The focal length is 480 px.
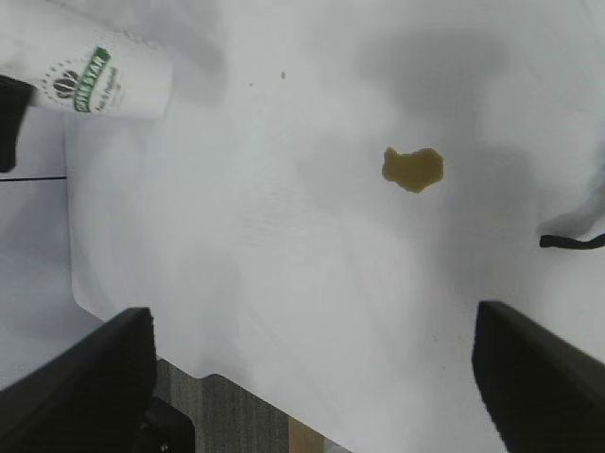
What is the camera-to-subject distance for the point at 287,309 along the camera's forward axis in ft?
1.47

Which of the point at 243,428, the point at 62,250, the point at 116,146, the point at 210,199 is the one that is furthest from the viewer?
the point at 243,428

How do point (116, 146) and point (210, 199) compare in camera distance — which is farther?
point (116, 146)

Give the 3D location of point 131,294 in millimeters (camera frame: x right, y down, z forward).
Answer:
(-230, 105, 645)

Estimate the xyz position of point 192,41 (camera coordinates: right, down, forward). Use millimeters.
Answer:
(-122, -188, 525)

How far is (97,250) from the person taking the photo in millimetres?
707

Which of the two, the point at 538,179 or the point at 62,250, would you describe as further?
the point at 62,250

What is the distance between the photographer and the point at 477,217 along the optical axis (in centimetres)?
32.1

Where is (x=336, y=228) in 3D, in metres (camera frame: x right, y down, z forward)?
(0.025, 0.011, 0.403)

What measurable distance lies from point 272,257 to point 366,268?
4.24 inches

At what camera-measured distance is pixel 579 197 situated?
0.28m

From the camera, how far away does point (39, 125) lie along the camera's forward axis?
767mm

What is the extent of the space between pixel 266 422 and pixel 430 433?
1.48 m

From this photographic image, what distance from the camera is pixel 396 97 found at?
0.36 meters

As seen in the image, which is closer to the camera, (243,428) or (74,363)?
(74,363)

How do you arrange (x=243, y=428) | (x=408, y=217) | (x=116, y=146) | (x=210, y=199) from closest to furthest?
(x=408, y=217) → (x=210, y=199) → (x=116, y=146) → (x=243, y=428)

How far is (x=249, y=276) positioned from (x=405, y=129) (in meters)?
0.22

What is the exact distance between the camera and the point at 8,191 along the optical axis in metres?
0.76

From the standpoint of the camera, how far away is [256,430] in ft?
5.72

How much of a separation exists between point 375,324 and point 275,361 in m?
0.13

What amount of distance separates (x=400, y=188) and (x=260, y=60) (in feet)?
0.63

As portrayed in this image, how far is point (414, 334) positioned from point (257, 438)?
1571 mm

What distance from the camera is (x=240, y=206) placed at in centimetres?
48.5
